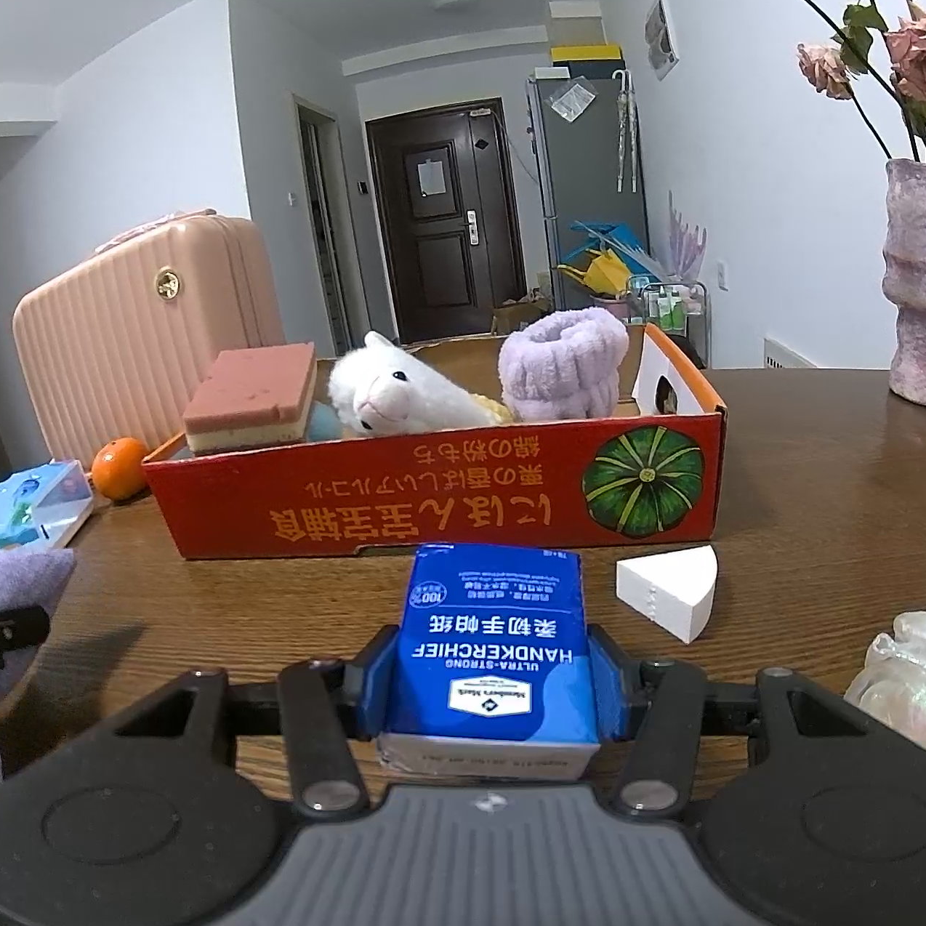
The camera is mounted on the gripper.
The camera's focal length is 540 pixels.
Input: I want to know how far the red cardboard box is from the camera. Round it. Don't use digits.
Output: Eleven inches
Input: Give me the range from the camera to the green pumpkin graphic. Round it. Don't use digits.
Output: Ten inches
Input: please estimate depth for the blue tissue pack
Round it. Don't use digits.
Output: Five inches
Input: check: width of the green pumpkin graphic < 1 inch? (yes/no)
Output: No
